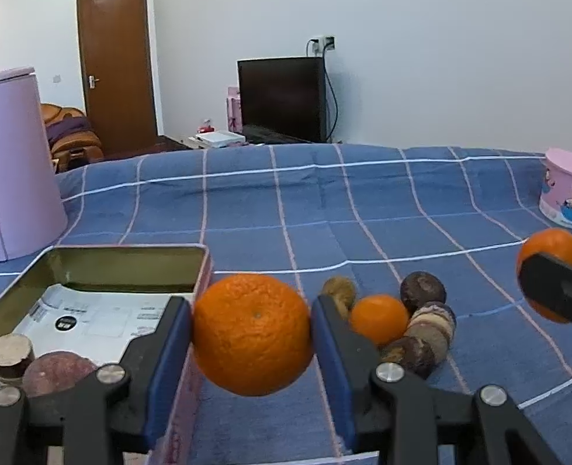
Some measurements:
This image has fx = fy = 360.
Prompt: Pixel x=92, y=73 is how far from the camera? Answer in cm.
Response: 341.2 cm

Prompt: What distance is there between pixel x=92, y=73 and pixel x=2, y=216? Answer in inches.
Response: 160.7 in

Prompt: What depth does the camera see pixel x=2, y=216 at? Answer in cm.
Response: 30.5 cm

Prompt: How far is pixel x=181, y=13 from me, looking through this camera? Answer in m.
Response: 2.913 m

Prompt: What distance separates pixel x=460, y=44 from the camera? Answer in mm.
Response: 1083 mm

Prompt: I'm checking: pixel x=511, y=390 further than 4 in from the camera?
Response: yes

